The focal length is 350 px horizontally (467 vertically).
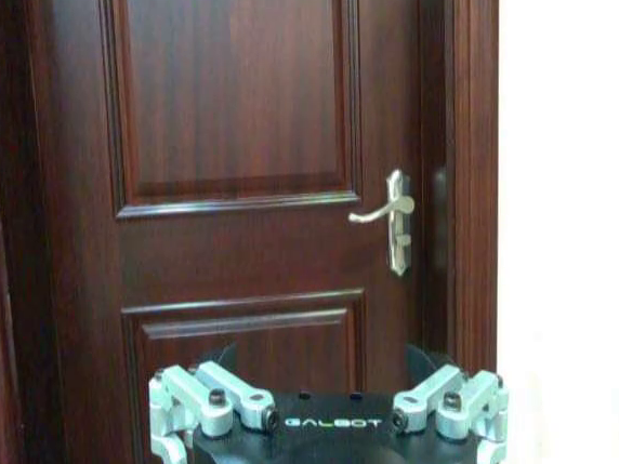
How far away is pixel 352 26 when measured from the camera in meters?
0.62

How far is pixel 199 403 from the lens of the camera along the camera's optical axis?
0.13 metres

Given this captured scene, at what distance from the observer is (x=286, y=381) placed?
646mm

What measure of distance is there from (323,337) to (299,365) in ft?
0.19

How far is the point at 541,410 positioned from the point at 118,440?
0.73 metres

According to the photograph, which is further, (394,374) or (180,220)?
(394,374)

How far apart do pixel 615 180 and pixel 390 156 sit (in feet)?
1.16

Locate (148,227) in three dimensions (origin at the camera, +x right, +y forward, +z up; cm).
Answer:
(-27.6, 60.5, 0.6)

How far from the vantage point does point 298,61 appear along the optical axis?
2.014 feet

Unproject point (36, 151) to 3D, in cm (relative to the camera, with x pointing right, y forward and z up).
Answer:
(-44.7, 57.2, 9.8)

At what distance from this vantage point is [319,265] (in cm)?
63.2

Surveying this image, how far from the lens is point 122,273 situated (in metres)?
0.61

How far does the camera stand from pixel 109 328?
61.0 centimetres

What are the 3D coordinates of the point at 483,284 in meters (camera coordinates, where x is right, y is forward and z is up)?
(0.267, 0.544, -0.061)

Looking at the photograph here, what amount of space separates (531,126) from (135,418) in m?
0.76

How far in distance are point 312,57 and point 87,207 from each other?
429 mm

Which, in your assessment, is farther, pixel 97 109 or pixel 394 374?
pixel 394 374

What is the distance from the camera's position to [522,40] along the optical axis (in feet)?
1.80

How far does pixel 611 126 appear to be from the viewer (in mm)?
566

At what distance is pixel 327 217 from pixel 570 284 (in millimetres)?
404
